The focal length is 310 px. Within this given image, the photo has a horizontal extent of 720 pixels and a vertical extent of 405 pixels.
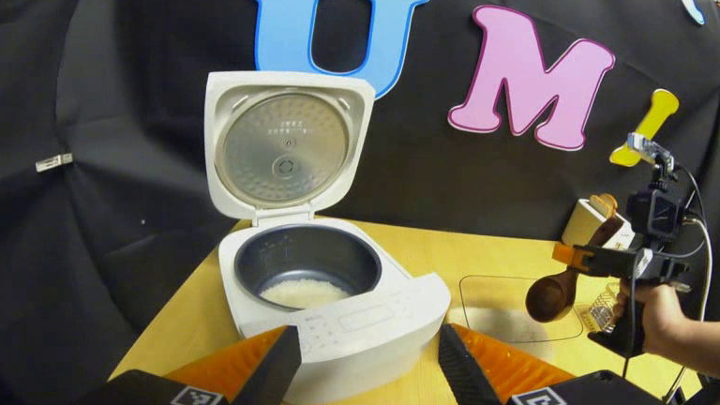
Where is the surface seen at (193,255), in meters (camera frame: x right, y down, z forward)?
(-0.489, 0.177, 0.774)

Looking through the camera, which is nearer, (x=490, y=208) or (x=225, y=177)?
(x=225, y=177)

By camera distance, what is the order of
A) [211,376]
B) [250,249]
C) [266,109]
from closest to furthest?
[211,376]
[266,109]
[250,249]

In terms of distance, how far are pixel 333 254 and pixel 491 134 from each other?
427 mm

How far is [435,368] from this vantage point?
0.377m

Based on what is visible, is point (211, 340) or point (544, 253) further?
point (544, 253)

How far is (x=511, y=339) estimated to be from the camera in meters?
0.433

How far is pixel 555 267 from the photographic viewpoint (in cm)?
66.7

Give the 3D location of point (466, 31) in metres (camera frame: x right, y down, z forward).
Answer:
(0.192, -0.357, 0.443)

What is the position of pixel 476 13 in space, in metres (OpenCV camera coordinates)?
(0.208, -0.389, 0.413)

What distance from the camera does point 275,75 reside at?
339 mm

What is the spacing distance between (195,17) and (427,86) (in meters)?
0.507

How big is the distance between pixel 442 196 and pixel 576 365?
0.525 meters

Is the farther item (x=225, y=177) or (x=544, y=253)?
(x=544, y=253)

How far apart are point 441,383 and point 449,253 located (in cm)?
40.7

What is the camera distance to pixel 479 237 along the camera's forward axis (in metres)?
0.797

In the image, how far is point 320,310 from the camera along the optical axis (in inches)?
10.47

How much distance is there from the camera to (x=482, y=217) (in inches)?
29.21

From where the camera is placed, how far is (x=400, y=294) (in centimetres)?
30.1

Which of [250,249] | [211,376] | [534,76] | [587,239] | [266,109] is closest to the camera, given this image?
[211,376]

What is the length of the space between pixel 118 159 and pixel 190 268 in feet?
1.348

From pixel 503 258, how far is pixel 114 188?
100.8 cm

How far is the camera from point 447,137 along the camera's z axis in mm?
595
